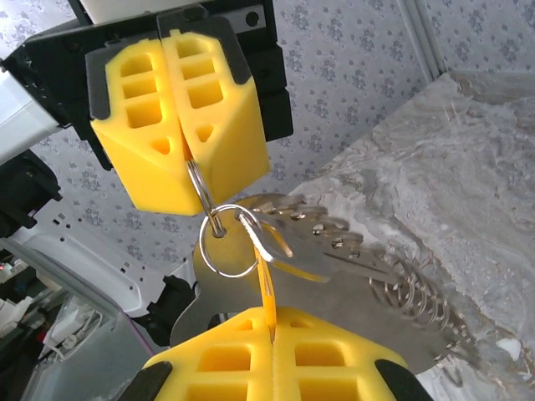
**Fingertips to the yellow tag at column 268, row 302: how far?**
about 0.5 inches

